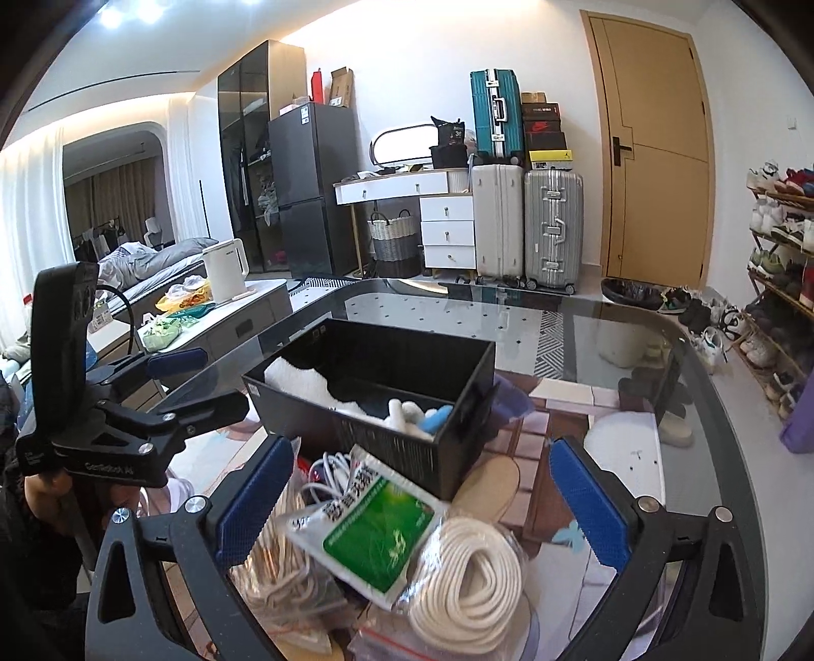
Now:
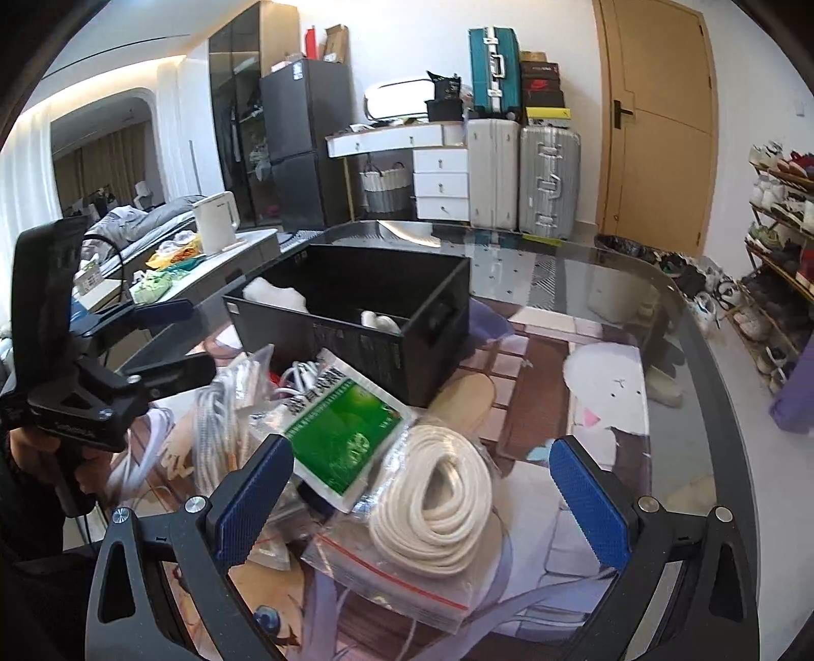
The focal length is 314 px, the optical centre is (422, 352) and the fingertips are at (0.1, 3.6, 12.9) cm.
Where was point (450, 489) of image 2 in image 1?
[483, 578]
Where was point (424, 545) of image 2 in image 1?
[460, 630]
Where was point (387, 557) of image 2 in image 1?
[426, 642]
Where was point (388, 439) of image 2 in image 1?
[423, 535]
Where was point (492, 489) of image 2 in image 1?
[521, 575]
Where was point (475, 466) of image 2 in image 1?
[506, 555]
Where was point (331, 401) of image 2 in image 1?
[368, 503]
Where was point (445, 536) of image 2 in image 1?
[480, 621]
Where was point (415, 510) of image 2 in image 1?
[452, 600]
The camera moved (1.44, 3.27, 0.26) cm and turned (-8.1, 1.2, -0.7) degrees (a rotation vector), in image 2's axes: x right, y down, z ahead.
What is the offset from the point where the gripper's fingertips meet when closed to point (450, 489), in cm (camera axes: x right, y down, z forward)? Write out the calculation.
In image 1: (483, 578)
Lens distortion: too large to triangulate
Depth: about 14.8 cm
Right of the camera: about 1.4 cm
Down from the camera: about 7.0 cm
From the fingertips = (right, down, depth) - fingertips = (1.4, 7.0, 14.8) - (0.1, 3.6, 12.9) = (1.3, 3.4, 1.9) cm
Between the fingers? no
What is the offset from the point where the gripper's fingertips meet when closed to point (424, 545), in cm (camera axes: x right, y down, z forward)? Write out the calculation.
In image 1: (460, 630)
Lens distortion: too large to triangulate
Depth: about 12.6 cm
Right of the camera: about 0.1 cm
Down from the camera: about 9.0 cm
From the fingertips = (right, down, depth) - fingertips = (0.1, 9.0, 12.6) - (0.1, 3.6, 12.9) = (0.0, 5.4, -0.3) cm
Between the fingers? no
